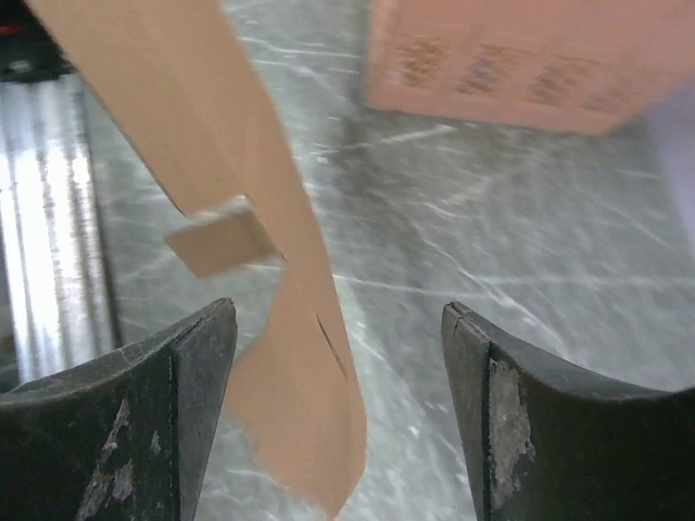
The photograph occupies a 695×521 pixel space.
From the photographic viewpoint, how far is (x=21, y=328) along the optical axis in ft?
1.43

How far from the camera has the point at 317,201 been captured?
1.659 feet

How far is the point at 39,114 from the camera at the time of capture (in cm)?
48.3

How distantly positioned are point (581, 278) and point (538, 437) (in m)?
0.53

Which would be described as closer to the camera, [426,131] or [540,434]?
[540,434]

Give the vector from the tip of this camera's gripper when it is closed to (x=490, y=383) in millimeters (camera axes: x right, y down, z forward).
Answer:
(32, 10, -58)

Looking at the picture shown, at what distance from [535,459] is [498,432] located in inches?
0.85

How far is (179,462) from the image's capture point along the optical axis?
9.8 centimetres

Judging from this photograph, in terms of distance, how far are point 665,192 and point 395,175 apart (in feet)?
1.23

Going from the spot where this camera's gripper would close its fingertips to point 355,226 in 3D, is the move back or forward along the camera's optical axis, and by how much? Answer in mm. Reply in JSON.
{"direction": "forward", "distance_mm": 357}

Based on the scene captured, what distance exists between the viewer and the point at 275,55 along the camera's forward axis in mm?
535

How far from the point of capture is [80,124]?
486mm

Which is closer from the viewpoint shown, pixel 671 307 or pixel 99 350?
pixel 99 350

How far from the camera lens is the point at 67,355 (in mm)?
438

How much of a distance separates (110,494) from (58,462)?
1.7cm

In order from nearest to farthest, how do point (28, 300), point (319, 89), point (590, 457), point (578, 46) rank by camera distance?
1. point (590, 457)
2. point (578, 46)
3. point (28, 300)
4. point (319, 89)

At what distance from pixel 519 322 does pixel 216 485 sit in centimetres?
38.0

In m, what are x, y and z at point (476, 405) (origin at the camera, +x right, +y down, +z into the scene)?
(0.029, 0.035, 0.102)

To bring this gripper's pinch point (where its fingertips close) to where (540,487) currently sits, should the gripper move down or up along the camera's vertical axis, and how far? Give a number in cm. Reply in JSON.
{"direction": "down", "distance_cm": 2.3}

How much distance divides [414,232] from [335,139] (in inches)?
5.91

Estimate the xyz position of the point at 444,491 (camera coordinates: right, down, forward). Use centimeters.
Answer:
(9.7, 25.5, 46.2)

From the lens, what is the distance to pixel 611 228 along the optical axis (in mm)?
552

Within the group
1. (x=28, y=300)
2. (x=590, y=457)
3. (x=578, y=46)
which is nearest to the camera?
(x=590, y=457)

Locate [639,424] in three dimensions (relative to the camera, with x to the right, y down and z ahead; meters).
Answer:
(0.032, 0.019, 0.048)

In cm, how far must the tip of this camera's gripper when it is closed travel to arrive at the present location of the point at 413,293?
35.8

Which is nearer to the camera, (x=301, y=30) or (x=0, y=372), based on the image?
(x=0, y=372)

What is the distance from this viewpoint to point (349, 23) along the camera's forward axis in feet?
1.83
